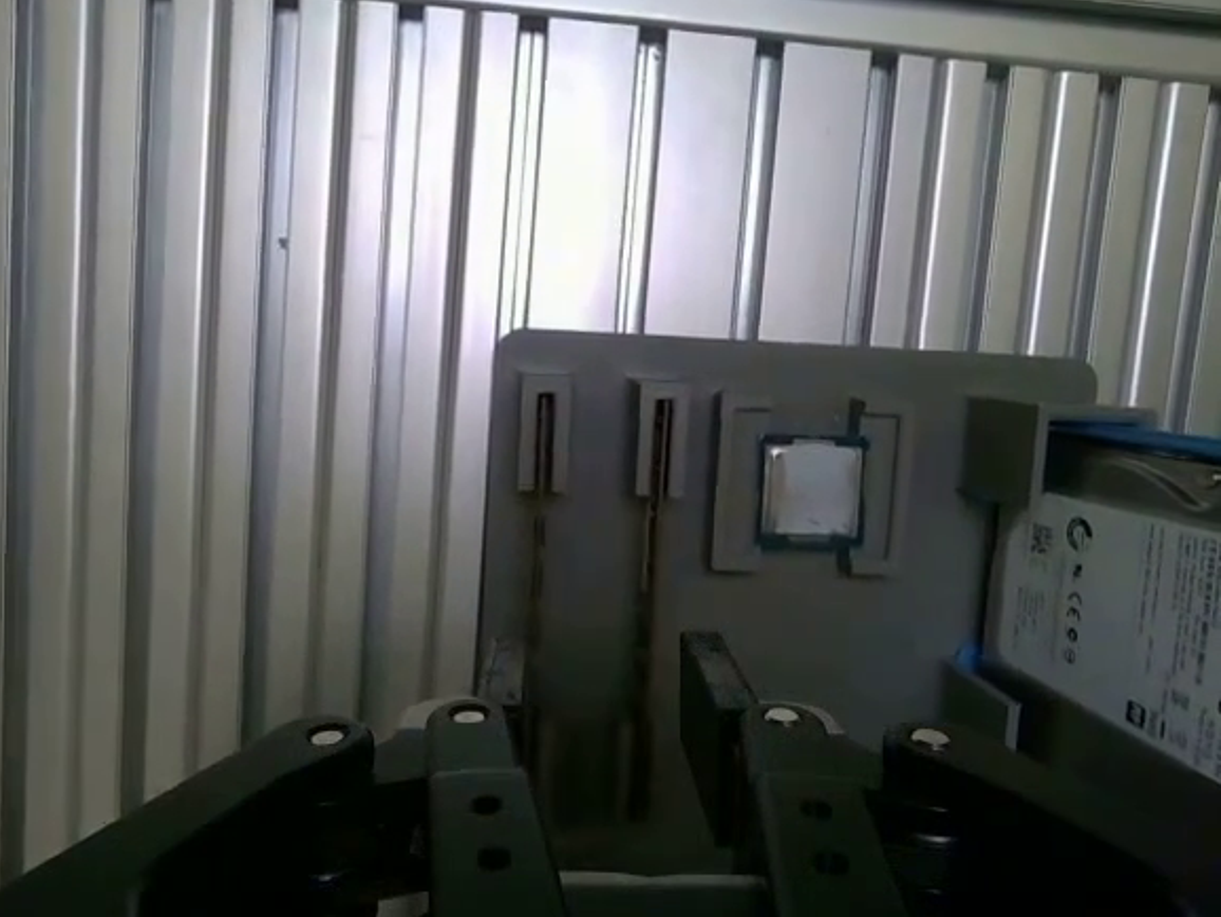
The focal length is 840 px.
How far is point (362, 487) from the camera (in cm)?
28.0
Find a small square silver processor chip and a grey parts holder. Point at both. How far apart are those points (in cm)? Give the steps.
Small square silver processor chip: at (810, 476), depth ~ 26.7 cm
Grey parts holder: at (626, 440), depth ~ 27.3 cm
Difference in the image plane ~ 6.0 cm
Depth difference = 27.3 - 26.7 = 0.6 cm
Distance = sqrt(difference in the image plane**2 + depth difference**2) = sqrt(6.0**2 + 0.6**2) = 6.0 cm
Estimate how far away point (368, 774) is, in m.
0.10
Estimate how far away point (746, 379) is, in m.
0.27
